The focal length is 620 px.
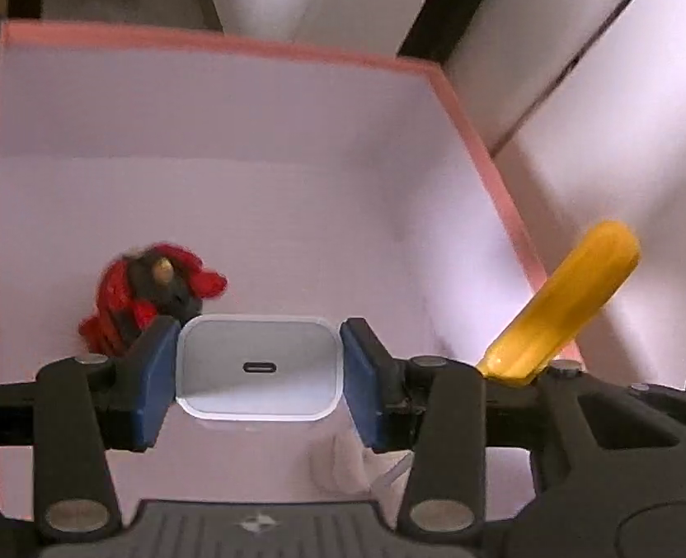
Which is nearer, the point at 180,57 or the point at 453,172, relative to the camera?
the point at 180,57

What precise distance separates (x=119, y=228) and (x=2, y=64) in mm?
135

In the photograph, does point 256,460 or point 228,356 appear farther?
point 256,460

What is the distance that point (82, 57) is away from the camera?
31.8 cm

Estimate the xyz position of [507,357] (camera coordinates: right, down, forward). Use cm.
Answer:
(5.4, 2.7, 19.8)

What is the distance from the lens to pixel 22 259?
1.135ft

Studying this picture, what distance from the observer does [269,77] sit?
38.7cm

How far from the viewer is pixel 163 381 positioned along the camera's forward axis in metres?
0.119

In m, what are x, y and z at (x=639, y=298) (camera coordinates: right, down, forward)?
(0.206, 0.019, 0.395)

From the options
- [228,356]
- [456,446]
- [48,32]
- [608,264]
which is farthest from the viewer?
[48,32]

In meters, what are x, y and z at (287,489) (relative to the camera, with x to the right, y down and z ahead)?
(-0.030, 0.127, 0.355)

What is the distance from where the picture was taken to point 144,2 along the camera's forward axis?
1.053 m

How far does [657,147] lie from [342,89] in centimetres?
22.2

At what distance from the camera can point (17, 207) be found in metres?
0.359

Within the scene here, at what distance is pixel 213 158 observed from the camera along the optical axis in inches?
17.61

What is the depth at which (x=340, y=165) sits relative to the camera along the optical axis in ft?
1.626

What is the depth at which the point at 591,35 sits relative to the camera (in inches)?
14.95

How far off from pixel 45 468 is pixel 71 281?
12.45 inches

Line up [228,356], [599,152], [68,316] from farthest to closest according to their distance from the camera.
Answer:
[599,152] > [68,316] > [228,356]

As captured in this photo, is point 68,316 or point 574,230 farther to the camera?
point 574,230

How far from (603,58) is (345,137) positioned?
8.03 inches

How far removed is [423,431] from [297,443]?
0.976ft
